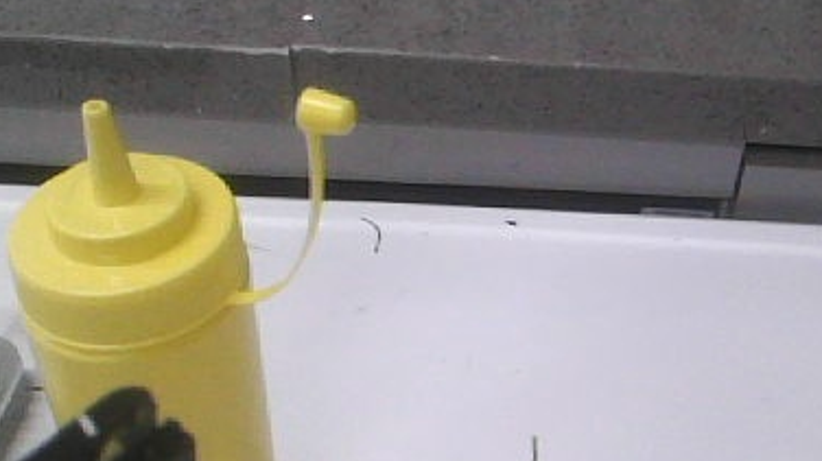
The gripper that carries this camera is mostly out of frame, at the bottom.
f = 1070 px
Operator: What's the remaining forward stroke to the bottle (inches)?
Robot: approximately 6.1 inches
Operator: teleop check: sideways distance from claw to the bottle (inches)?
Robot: 4.0 inches to the left
